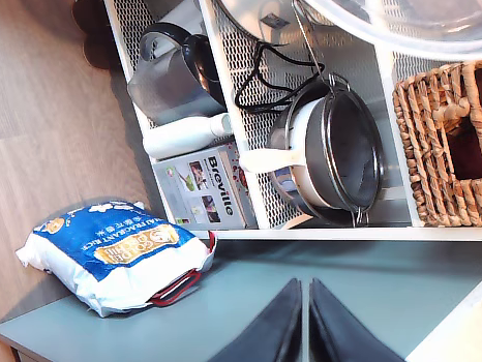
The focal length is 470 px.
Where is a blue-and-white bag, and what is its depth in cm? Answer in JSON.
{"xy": [115, 253], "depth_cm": 93.6}
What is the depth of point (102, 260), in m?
0.918
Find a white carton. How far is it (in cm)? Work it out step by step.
Location: (204, 190)
Opposite edges: (192, 153), (214, 230)
Size in the image = √((214 − 192)² + (230 − 153)²) = 80 px
True size ≈ 17.2 cm
Depth = focal length × true size ÷ size in the image = 470 × 17.2 ÷ 80 = 101.0 cm
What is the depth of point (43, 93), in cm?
111.6
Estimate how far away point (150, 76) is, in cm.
101.4
